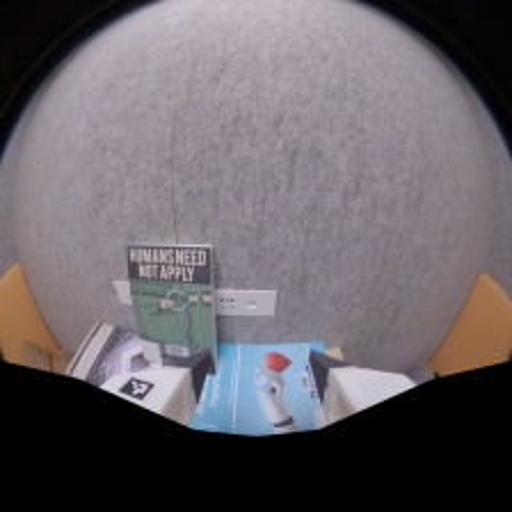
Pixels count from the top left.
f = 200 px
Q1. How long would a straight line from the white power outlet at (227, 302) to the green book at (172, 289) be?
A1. ~8.9 centimeters

